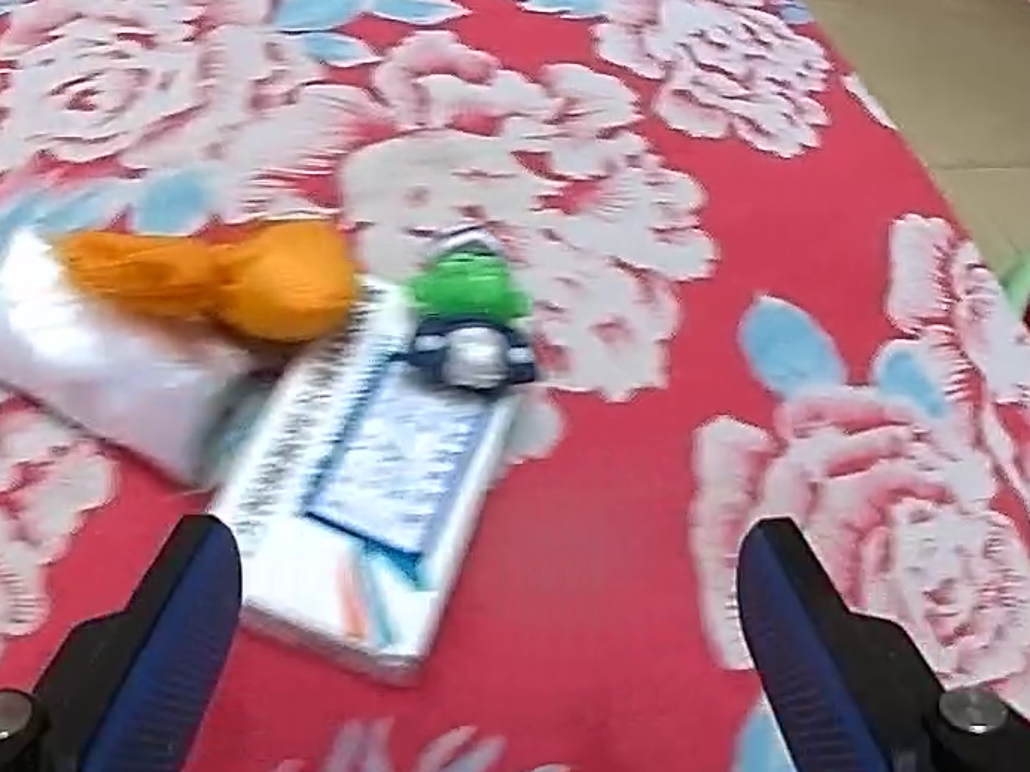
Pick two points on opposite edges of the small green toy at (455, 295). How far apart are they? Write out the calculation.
Real size ≈ 2.3 cm
Opposite edges: (421, 314), (510, 266)
Size in the image = √((510 - 421)² + (314 - 266)²) = 101 px
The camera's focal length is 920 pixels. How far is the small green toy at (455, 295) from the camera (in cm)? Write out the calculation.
Depth = focal length × real size / size in the image = 920 × 2.3 / 101 = 21.0 cm
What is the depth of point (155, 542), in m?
0.186
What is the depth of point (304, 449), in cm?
18.7
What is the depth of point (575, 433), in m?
0.228
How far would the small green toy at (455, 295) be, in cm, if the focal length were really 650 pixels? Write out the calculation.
Depth = focal length × real size / size in the image = 650 × 2.3 / 101 = 14.8 cm
